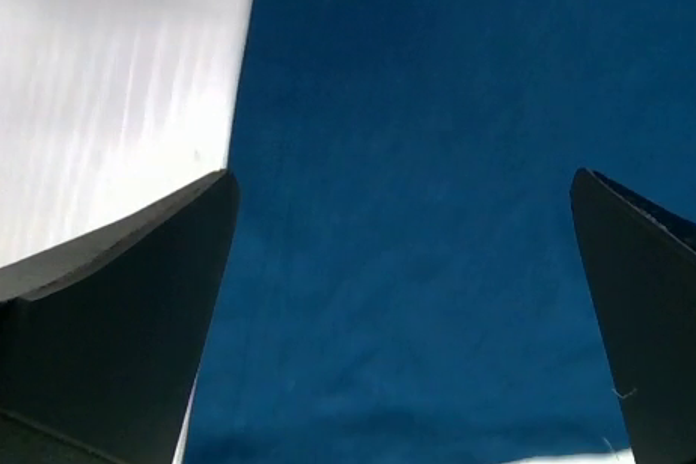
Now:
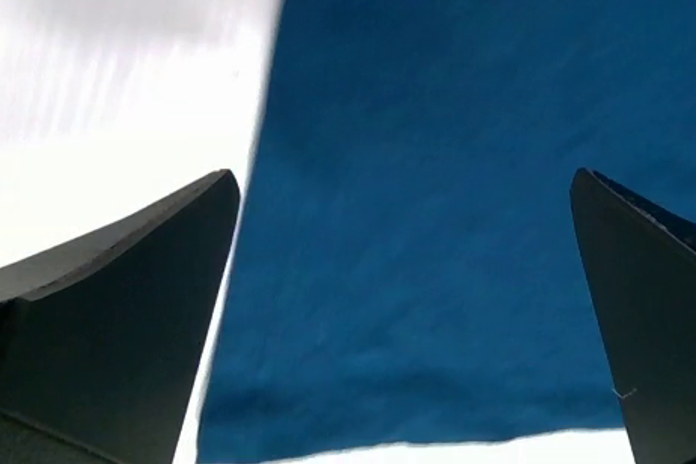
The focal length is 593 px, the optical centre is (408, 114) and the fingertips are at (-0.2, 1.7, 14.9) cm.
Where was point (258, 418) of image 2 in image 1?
[235, 463]
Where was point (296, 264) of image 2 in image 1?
[265, 317]
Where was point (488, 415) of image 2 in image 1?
[455, 448]
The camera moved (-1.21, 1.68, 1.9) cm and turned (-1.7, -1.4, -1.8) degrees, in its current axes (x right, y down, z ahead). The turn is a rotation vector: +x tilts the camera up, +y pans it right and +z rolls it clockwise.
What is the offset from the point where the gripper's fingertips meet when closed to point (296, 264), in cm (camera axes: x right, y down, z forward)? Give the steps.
Match in image 1: (265, 317)
Lens distortion: small
With the camera's turn undone = (265, 317) rotated by (1.7, 1.4, 1.8) degrees = (276, 292)
Disparity in y = 292 − 264 = 28 px
Pixels from centre = 292 − 114 = 178 px
Depth = (focal length × move down − pixels from centre × move ahead) ÷ disparity = (593 × 1.68 − 178 × 1.9) ÷ 28 = (996.24 − 338.2) ÷ 28 = 658.04 ÷ 28 = 23.5 cm
Right of the camera = (x − centre x) × depth ÷ focal length = (296 − 408) × 23.5 ÷ 593 = -4.4 cm
Down from the camera = (y − centre y) × depth ÷ focal length = (264 − 114) × 23.5 ÷ 593 = 5.9 cm
Offset = (right, down, depth) − fingertips = (-4.4, 5.9, 23.5) − (-0.2, 1.7, 14.9) = (-4.2, 4.2, 8.6) cm
Would closing now pinch that exact spot? no
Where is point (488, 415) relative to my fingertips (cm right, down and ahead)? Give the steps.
Match in image 1: (455, 448)
Lens distortion: small
With the camera's turn undone = (455, 448) rotated by (1.7, 1.4, 1.8) degrees = (459, 427)
Disparity in x = 459 − 488 = -29 px
Pixels from centre = 459 − 408 = 51 px
Depth = (focal length × move right − pixels from centre × move ahead) ÷ disparity = (593 × (-1.21) − 51 × 1.9) ÷ (-29) = (-717.53 − 96.9) ÷ (-29) = -814.43 ÷ (-29) = 28.1 cm
Right of the camera = (x − centre x) × depth ÷ focal length = (488 − 408) × 28.1 ÷ 593 = 3.8 cm
Down from the camera = (y − centre y) × depth ÷ focal length = (415 − 114) × 28.1 ÷ 593 = 14.3 cm
Offset = (right, down, depth) − fingertips = (3.8, 14.3, 28.1) − (-0.2, 1.7, 14.9) = (4.0, 12.6, 13.2) cm
Would closing now pinch that exact spot? no
